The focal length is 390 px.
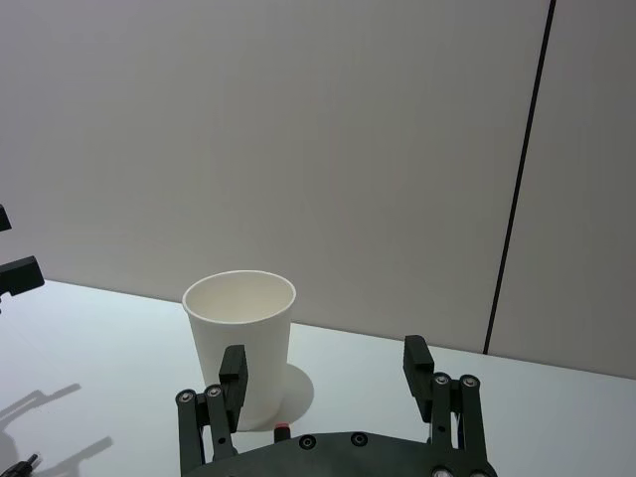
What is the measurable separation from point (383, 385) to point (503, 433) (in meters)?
0.104

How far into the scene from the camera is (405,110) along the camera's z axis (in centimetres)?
34.2

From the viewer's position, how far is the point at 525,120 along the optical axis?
12.44 inches

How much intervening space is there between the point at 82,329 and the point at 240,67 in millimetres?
339

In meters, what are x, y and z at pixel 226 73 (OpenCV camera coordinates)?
(-0.088, -0.164, 0.384)

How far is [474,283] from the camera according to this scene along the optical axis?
0.379m

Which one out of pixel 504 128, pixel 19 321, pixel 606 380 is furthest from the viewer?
pixel 19 321

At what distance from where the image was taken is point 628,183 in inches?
12.17

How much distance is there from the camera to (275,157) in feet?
1.310

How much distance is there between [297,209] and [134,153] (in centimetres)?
20.7

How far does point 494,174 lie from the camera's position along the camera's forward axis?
1.109 feet

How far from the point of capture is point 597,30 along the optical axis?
281 mm

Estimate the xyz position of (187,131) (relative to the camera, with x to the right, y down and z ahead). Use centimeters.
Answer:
(-13.9, -11.6, 42.1)

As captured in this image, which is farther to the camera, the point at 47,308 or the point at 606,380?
the point at 47,308

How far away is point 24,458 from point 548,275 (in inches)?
17.90

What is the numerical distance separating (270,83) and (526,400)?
0.369 m

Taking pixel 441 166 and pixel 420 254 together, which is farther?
pixel 420 254

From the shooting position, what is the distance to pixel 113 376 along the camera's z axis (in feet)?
1.223

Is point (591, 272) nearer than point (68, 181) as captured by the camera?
Yes

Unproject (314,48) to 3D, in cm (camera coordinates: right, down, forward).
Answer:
(-0.1, -17.1, 34.8)

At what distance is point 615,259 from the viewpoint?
33.3 cm

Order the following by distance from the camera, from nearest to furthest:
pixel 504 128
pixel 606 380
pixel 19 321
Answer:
pixel 504 128, pixel 606 380, pixel 19 321

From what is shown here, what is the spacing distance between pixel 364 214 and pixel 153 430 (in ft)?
0.872
